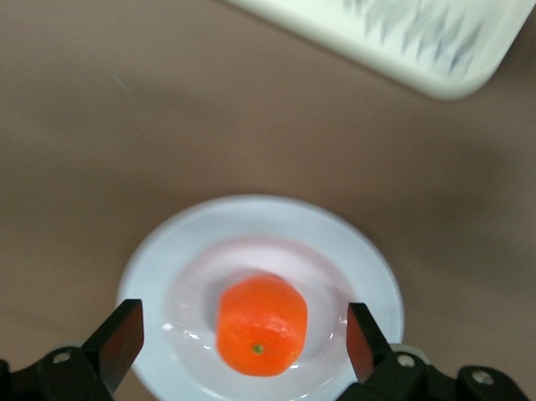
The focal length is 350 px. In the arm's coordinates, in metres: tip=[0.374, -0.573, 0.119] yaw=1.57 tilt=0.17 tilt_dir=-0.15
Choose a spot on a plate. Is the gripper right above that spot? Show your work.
Plate: at (227, 239)
Going straight down, the gripper lands at: (257, 235)
Gap right in the image ≈ -0.023 m
Gap up in the image ≈ -0.004 m
Image right, in the arm's axes = (cos(yaw), sin(yaw)) = (cos(1.57), sin(1.57)) = (0.001, 1.000)
Image up, in the arm's axes = (-sin(yaw), cos(yaw)) = (-1.000, 0.001)
Move = gap right × image right + gap up × image up = -0.023 × (0.001, 1.000) + (-0.004) × (-1.000, 0.001) = (0.004, -0.023) m
New position = tip + move = (0.374, -0.573) + (0.004, -0.023) = (0.378, -0.596) m
Distance to move = √(0.004² + (-0.023)²) = 0.023 m
Lined up (within 0.02 m)? 0.023 ≥ 0.02, so no
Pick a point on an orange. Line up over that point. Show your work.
Orange: at (261, 313)
Going straight down, the gripper lands at: (257, 235)
Gap right in the image ≈ 0.004 m
Gap up in the image ≈ -0.051 m
Image right, in the arm's axes = (cos(yaw), sin(yaw)) = (cos(1.57), sin(1.57)) = (0.001, 1.000)
Image up, in the arm's axes = (-sin(yaw), cos(yaw)) = (-1.000, 0.001)
Move = gap right × image right + gap up × image up = 0.004 × (0.001, 1.000) + (-0.051) × (-1.000, 0.001) = (0.051, 0.004) m
New position = tip + move = (0.374, -0.573) + (0.051, 0.004) = (0.425, -0.569) m
Distance to move = √(0.051² + 0.004²) = 0.051 m
Lined up before moving (within 0.02 m)? 0.051 ≥ 0.02, so no
